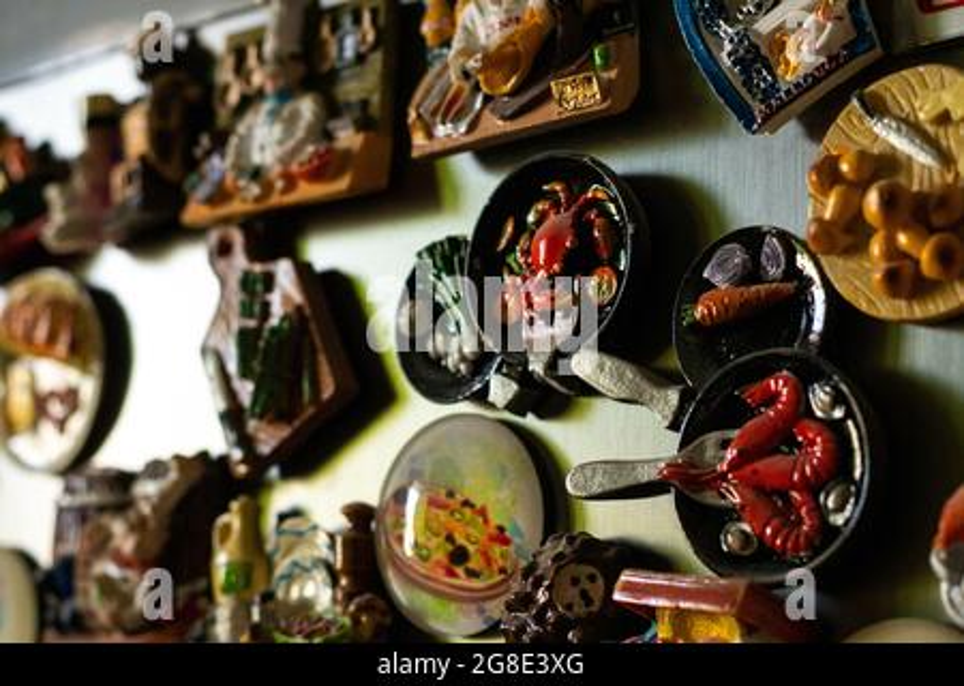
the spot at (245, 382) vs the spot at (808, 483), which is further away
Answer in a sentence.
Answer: The farther one is the spot at (245, 382).
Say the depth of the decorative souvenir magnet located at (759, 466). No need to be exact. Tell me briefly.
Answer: Roughly 356 millimeters.
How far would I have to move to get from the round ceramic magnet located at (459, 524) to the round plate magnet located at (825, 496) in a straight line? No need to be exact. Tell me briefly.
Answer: Roughly 93 millimeters.
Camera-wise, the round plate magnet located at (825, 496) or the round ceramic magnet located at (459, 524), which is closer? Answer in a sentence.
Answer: Pretty sure it's the round plate magnet.
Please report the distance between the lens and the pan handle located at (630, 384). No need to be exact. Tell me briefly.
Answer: Roughly 380 millimeters.
